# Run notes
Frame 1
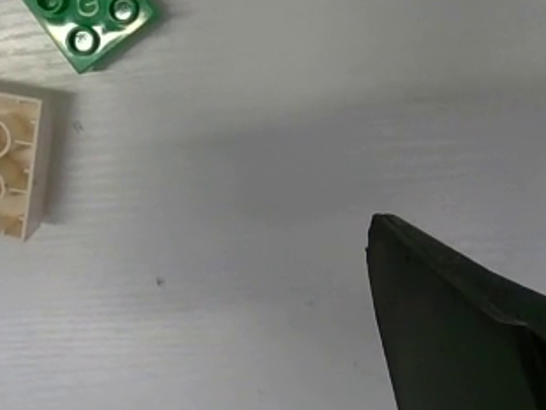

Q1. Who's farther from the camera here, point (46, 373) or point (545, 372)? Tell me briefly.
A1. Probably point (46, 373).

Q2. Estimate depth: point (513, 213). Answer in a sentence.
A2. I'd estimate 24.7cm.

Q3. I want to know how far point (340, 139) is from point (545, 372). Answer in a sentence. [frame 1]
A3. It's about 16.2cm.

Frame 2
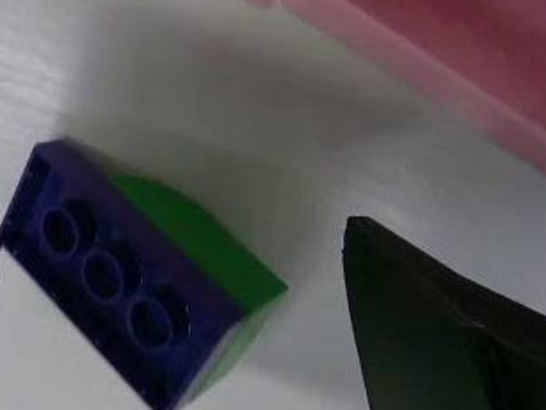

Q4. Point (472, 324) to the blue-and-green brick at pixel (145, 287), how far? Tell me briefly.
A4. ~8.2cm

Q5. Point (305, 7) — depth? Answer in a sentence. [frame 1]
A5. It's roughly 22.6cm from the lens.

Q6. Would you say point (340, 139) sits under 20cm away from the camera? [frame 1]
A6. No.

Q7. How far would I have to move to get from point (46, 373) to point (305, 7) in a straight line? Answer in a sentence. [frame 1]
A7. I'd say 16.1cm.

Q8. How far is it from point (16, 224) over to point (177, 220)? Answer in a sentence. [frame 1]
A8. The distance is about 5.5cm.

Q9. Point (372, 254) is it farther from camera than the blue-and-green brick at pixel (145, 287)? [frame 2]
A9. No.

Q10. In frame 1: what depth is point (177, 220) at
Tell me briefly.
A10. Roughly 24.1cm from the viewpoint.

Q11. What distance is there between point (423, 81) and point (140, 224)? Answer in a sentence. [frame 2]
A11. My estimate is 8.9cm.

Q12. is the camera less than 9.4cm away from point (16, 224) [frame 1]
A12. No.

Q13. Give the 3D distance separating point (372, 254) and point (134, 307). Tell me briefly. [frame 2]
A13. About 5.7cm.

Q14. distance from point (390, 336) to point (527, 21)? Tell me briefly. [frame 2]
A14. Roughly 7.7cm in a straight line.

